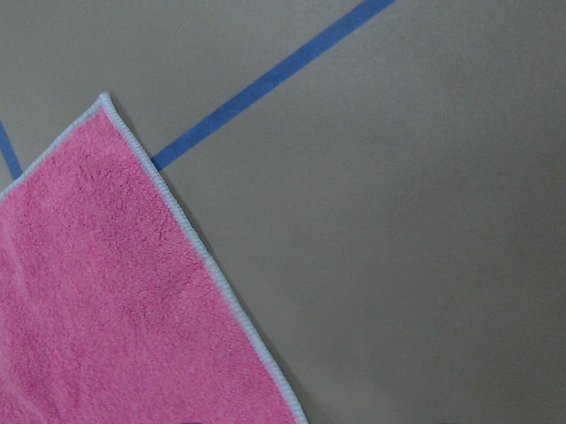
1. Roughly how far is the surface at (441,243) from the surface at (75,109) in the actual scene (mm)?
That's roughly 236 mm.
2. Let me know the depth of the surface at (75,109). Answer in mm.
That's 265 mm.
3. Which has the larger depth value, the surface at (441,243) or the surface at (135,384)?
The surface at (135,384) is the farther one.
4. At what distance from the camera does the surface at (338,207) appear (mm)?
That's 209 mm.
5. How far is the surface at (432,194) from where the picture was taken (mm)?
Maybe 195 mm.
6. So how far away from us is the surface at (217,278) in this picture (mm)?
That's 228 mm.
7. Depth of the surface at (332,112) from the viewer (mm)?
Somewhere near 211 mm.
